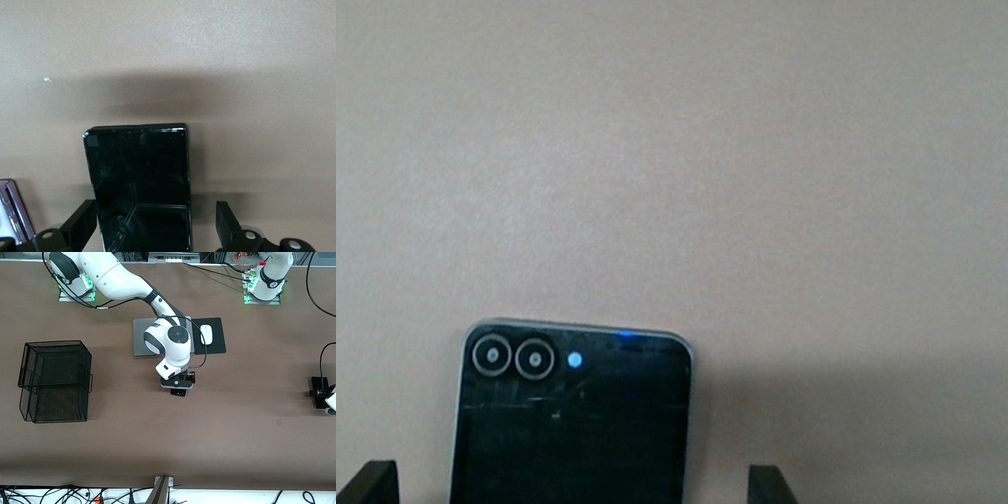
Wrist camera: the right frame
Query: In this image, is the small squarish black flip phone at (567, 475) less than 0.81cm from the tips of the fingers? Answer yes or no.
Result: no
